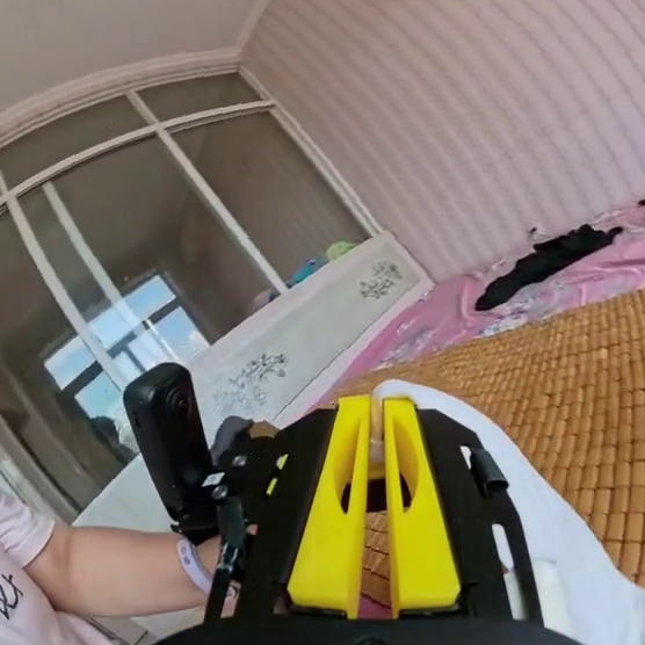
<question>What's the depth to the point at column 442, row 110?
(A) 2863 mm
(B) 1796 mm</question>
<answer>B</answer>
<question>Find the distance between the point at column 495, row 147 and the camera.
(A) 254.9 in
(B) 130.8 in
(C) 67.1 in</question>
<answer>C</answer>
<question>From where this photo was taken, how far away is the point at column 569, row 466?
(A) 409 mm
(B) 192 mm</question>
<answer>A</answer>
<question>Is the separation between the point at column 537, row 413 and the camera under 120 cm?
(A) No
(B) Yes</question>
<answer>B</answer>
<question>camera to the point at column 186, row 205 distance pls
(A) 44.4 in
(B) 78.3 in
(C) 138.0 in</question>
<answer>B</answer>
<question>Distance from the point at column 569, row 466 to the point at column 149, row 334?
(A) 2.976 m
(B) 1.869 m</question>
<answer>B</answer>
